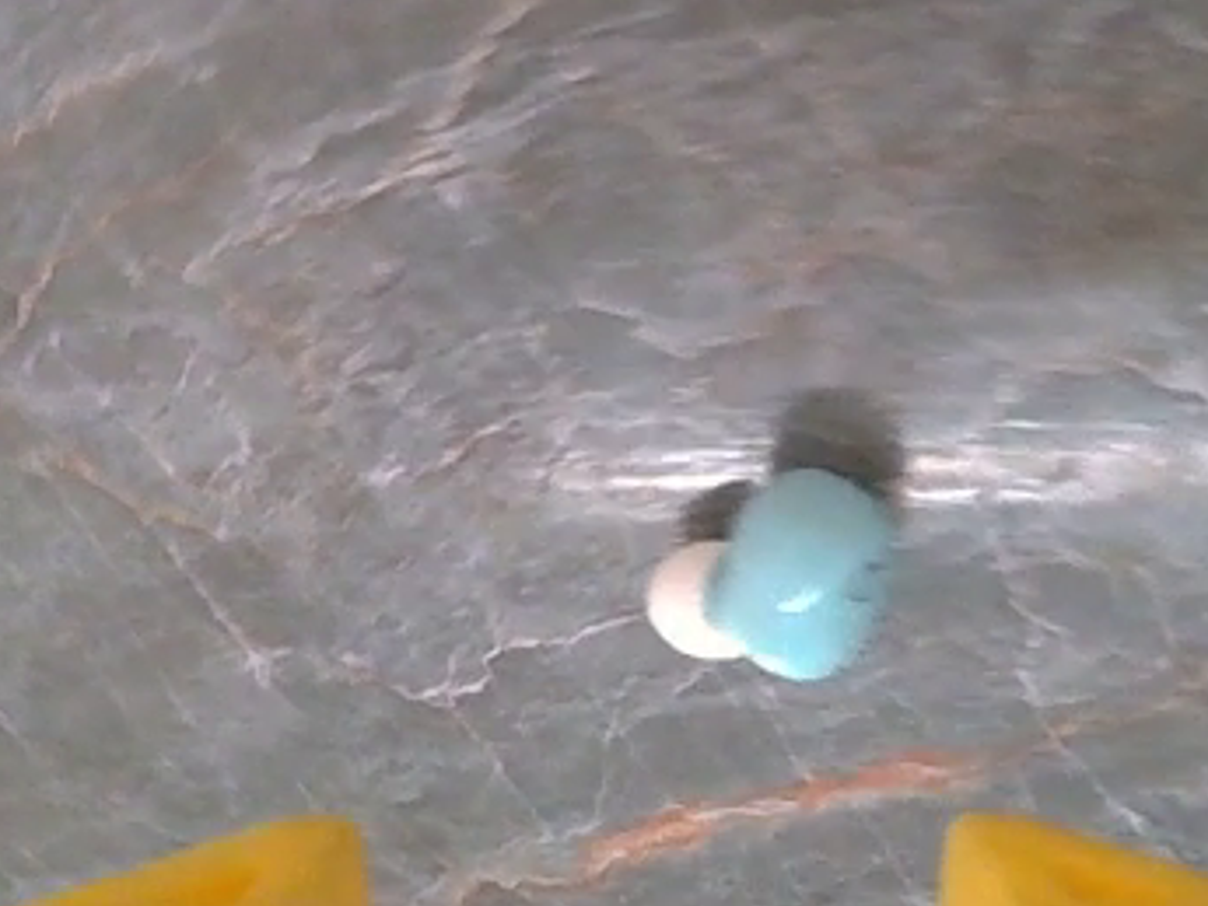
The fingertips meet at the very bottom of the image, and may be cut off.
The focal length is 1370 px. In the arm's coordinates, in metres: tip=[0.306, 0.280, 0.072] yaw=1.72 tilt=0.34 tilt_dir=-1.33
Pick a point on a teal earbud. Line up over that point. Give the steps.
Teal earbud: at (796, 575)
Going straight down, the gripper lands at: (803, 531)
Offset right in the image ≈ -0.001 m
Offset up in the image ≈ -0.004 m
Image right, in the arm's axes = (cos(yaw), sin(yaw)) = (cos(1.72), sin(1.72)) = (-0.149, 0.989)
Image up, in the arm's axes = (-sin(yaw), cos(yaw)) = (-0.989, -0.149)
Move = offset right × image right + offset up × image up = -0.001 × (-0.149, 0.989) + (-0.004) × (-0.989, -0.149) = (0.004, 0.000) m
Target = tip + move = (0.306, 0.280) + (0.004, 0.000) = (0.310, 0.280) m
Distance to move = √(0.004² + 0.000²) = 0.004 m
Already lined up (within 0.02 m)? 0.004 < 0.02, so yes
